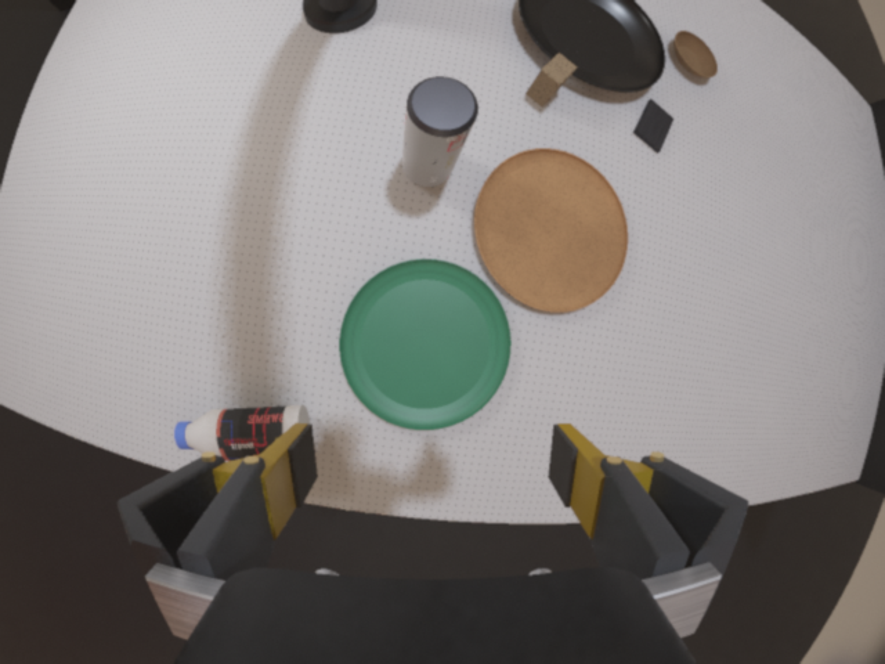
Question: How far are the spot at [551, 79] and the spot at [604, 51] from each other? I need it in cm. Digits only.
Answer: 15

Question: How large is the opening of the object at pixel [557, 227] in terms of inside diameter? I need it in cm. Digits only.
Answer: 17

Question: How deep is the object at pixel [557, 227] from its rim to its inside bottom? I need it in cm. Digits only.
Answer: 1

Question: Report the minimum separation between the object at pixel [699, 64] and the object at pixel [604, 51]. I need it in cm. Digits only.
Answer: 3

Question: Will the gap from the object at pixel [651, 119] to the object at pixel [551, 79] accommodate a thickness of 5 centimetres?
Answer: Yes.

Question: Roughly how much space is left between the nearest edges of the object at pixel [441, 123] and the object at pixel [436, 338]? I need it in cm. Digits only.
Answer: 7

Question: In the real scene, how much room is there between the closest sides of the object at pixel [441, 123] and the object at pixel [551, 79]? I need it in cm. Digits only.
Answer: 12

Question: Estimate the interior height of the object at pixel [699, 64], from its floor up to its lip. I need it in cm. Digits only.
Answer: 2

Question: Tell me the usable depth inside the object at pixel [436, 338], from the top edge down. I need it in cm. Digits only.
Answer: 1

